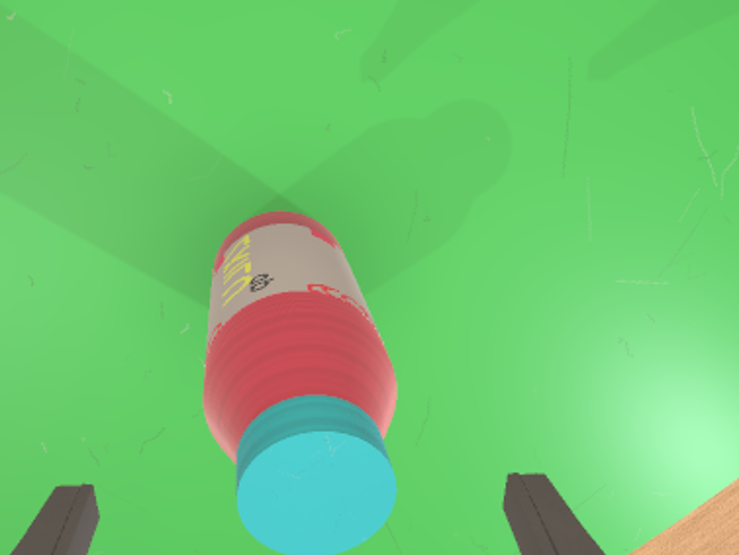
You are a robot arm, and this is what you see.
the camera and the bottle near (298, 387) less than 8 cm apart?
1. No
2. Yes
1
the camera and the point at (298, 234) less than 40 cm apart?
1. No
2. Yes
2
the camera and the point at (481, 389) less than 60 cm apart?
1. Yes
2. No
1
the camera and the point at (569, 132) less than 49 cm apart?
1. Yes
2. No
1
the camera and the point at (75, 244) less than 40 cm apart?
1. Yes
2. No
1
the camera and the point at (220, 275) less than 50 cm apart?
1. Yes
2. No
1
